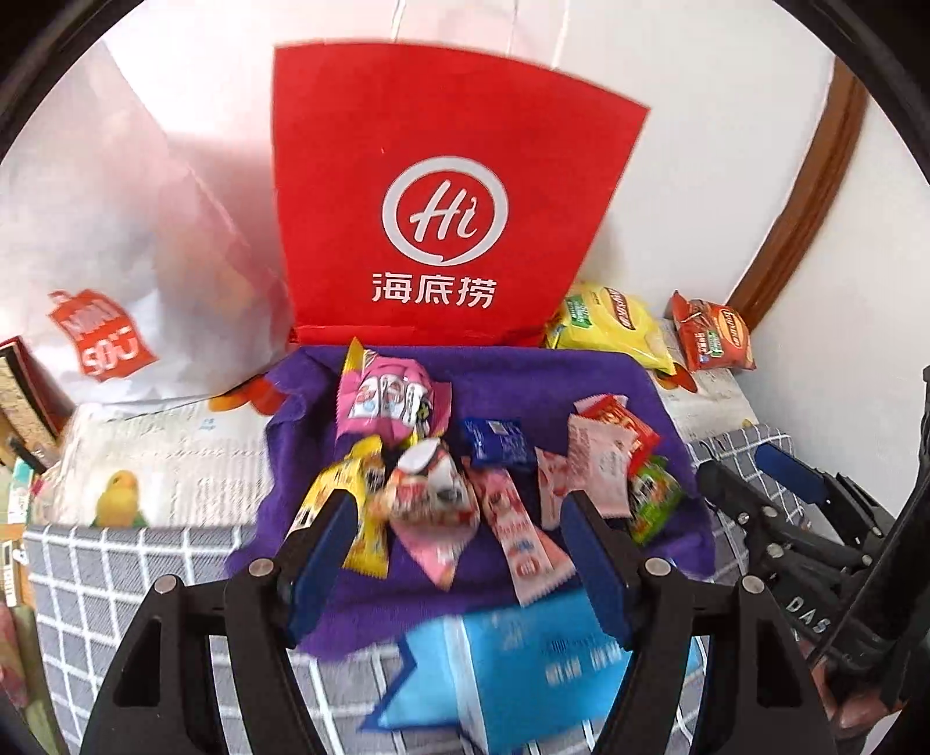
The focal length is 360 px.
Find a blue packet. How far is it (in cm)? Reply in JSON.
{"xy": [499, 441], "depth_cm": 26.4}
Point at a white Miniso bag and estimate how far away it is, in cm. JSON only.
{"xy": [163, 289], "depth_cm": 15.8}
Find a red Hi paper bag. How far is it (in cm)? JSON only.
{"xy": [447, 184], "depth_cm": 19.5}
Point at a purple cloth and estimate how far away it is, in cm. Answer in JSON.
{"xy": [530, 386], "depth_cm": 33.0}
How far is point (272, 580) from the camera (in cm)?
6.7
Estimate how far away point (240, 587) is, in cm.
6.2
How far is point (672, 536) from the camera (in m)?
0.238
